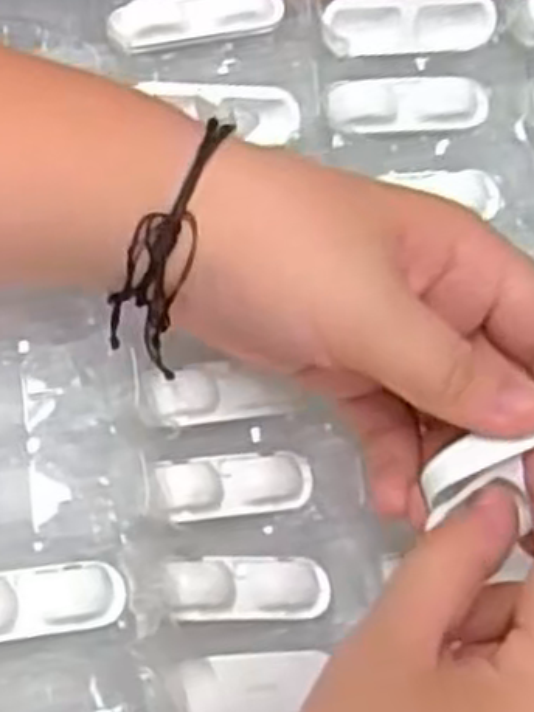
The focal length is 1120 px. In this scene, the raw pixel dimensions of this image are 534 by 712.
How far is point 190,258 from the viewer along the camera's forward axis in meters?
0.300

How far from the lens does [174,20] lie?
1.282 feet

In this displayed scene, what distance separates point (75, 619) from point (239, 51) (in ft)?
0.673

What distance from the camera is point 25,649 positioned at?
1.113 feet

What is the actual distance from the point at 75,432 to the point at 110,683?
80mm

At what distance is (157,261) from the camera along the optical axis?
302 millimetres

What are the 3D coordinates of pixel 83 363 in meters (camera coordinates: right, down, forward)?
(-0.061, 0.003, 0.366)

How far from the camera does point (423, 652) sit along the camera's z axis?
0.886ft

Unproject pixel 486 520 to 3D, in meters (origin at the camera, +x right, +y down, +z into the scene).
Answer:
(0.058, 0.044, 0.303)

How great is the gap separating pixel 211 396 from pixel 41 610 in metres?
0.090

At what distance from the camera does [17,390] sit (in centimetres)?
35.8

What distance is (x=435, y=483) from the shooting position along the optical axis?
1.020 ft

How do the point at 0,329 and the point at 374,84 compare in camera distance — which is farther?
the point at 374,84

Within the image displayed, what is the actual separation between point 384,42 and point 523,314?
0.472 feet

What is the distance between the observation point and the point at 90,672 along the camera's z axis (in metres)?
0.344

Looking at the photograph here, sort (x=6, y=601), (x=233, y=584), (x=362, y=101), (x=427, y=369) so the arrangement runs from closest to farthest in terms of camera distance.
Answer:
(x=427, y=369) < (x=6, y=601) < (x=233, y=584) < (x=362, y=101)

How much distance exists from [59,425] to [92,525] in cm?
3.4

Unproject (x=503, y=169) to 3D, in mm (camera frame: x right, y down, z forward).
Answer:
(87, -69, 426)

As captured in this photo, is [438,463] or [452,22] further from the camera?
[452,22]

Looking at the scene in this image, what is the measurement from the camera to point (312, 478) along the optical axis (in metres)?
0.394

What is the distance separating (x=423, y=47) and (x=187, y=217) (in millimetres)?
162

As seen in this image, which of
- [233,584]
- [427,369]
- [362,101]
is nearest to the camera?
[427,369]

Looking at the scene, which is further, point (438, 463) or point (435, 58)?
point (435, 58)
